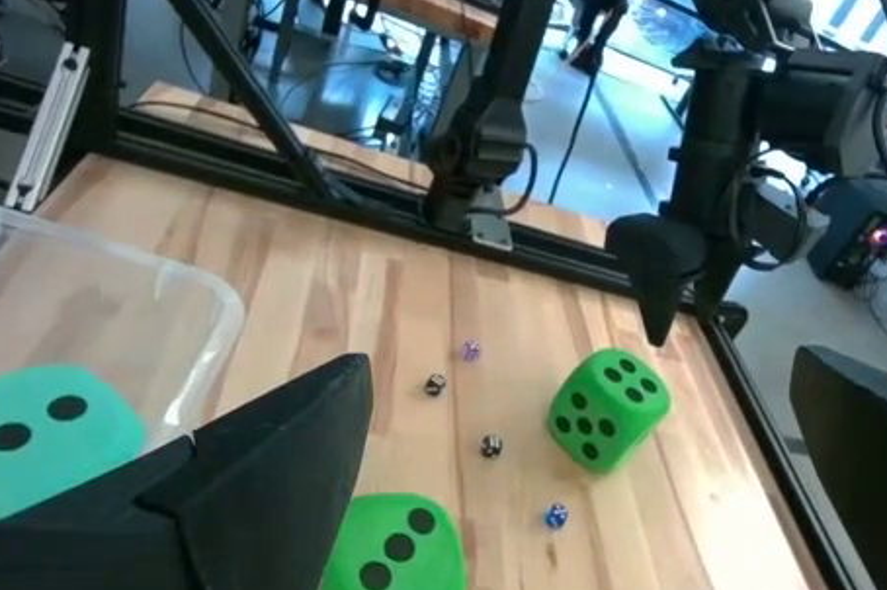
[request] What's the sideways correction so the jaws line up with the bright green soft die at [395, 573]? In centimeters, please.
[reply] 8.8cm left
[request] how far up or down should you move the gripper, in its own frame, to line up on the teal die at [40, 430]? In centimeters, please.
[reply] 12.8cm down
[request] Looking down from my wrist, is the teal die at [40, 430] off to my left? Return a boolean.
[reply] true
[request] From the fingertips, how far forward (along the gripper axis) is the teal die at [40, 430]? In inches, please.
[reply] ~6.8in
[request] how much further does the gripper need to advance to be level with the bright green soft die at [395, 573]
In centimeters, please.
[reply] ~16.8cm
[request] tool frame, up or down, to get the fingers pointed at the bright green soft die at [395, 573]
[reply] down
